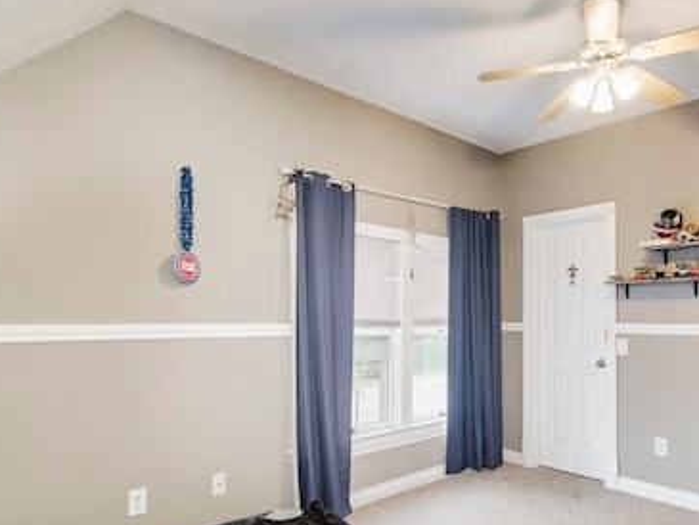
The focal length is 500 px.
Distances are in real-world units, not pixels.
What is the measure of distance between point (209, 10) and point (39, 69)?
807 millimetres

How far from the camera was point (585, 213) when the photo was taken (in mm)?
3807

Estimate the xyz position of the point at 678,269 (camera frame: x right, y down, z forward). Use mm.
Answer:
(2257, 49, 3183)

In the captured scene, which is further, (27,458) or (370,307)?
(370,307)

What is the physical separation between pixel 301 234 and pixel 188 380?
3.38ft

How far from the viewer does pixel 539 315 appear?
4.09 metres

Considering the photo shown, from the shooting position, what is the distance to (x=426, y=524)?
290 centimetres

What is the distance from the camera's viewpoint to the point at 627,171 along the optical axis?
3593 millimetres

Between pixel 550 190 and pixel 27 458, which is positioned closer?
pixel 27 458

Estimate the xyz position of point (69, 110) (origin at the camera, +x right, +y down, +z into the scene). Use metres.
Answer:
(-1.25, -0.67, 2.49)

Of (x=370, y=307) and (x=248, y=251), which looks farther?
(x=370, y=307)

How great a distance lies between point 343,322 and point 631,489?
2434 millimetres

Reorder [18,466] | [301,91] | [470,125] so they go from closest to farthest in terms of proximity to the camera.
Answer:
1. [18,466]
2. [301,91]
3. [470,125]

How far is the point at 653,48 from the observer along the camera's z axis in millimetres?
2005

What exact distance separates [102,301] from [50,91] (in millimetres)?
956

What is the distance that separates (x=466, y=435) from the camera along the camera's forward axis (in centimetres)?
384

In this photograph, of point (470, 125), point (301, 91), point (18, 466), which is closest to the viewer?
point (18, 466)

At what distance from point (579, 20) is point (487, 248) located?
204 cm

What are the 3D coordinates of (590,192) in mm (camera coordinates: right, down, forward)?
(1916, -540, 3804)

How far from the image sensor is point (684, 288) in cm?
320

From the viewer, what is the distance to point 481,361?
3.95 metres

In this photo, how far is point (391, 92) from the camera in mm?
3423

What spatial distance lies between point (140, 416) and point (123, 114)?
147 centimetres
